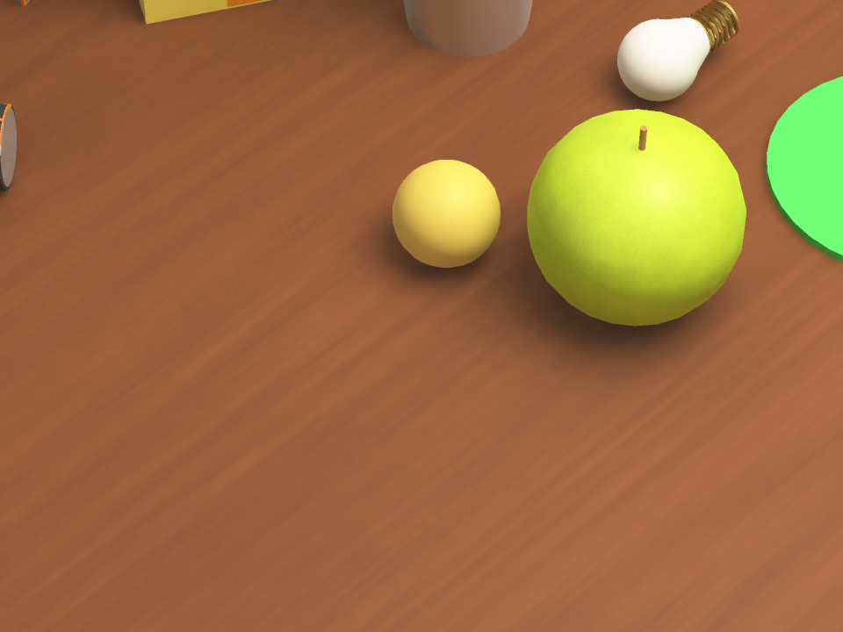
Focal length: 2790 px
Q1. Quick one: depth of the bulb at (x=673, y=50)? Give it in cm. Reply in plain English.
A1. The distance from the camera to the bulb at (x=673, y=50) is 106.8 centimetres.

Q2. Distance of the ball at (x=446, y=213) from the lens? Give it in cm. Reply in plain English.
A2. The depth of the ball at (x=446, y=213) is 100.6 centimetres.

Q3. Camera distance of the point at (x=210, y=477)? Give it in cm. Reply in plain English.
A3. The distance between the lens and the point at (x=210, y=477) is 97.4 centimetres.

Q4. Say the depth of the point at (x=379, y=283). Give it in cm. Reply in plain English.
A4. The distance from the camera to the point at (x=379, y=283) is 103.1 centimetres.

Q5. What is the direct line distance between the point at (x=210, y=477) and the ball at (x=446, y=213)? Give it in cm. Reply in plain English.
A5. Measured point to point, the point at (x=210, y=477) and the ball at (x=446, y=213) are 12.9 centimetres apart.

